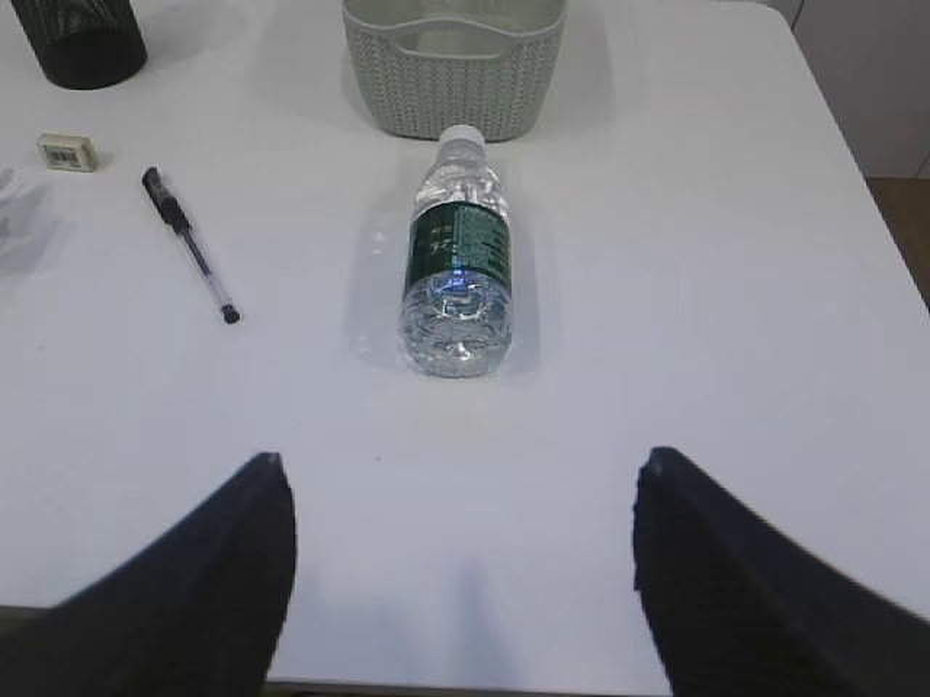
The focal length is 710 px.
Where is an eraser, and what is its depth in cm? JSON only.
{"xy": [69, 151], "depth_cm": 48.8}
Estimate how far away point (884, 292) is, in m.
0.448
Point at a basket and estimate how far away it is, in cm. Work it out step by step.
Location: (454, 71)
Edges: (353, 71), (554, 71)
Size in pixels = 554 - 353 = 201 px
True size: about 13.8 cm
Depth = focal length * true size / size in pixels = 710 * 13.8 / 201 = 48.7 cm
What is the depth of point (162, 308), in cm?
42.6
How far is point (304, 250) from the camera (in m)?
0.460
